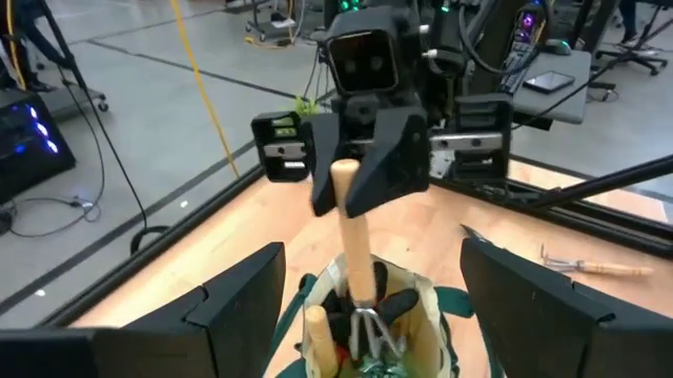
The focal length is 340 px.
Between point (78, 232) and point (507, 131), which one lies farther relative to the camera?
point (78, 232)

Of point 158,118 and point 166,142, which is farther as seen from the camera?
point 158,118

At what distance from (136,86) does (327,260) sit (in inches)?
139.35

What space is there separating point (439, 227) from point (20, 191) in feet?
8.112

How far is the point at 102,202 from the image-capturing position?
1962 millimetres

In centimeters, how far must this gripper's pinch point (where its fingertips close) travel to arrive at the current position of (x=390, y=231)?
49.0

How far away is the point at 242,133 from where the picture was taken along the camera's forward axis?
2625mm

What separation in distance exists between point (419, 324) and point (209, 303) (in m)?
0.297

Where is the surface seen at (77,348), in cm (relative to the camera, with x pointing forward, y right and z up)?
(3.6, -2.8, -1.6)

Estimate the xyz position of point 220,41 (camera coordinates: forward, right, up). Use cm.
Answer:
(451.1, -158.6, 201.6)

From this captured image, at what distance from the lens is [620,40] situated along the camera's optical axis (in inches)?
143.62

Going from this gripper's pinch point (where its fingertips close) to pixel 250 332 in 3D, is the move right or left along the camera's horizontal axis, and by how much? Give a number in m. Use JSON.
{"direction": "left", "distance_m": 0.030}

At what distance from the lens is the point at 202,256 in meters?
0.538

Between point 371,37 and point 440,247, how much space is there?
42.7 cm

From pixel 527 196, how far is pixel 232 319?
2.195 feet

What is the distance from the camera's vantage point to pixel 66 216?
1.848m

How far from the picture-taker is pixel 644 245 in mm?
552

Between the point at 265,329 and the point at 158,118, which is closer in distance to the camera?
the point at 265,329

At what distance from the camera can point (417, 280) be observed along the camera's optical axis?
0.330 metres

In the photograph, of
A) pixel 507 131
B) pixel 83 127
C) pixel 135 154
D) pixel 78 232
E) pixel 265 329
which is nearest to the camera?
pixel 265 329

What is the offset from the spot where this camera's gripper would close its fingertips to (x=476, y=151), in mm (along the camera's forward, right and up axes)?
(108, 78, 45)

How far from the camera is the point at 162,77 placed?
11.381ft

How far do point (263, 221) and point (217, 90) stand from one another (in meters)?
3.025

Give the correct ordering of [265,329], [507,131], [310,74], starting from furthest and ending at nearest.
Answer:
1. [310,74]
2. [507,131]
3. [265,329]

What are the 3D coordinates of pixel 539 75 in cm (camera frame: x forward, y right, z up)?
(104.5, 62.1, 36.4)

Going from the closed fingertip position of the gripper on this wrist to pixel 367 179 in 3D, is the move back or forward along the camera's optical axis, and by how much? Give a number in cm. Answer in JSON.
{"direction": "forward", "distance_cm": 7.1}

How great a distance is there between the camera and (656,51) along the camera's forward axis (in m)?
3.808
